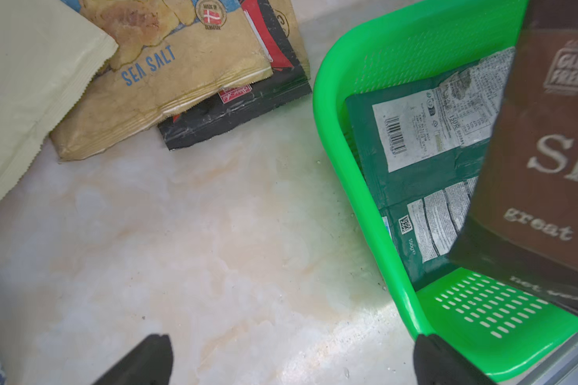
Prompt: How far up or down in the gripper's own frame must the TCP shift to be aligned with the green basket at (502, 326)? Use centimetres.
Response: down 9.5 centimetres

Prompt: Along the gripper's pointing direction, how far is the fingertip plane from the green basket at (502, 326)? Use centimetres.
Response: about 7.9 centimetres

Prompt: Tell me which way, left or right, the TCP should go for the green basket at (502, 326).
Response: right

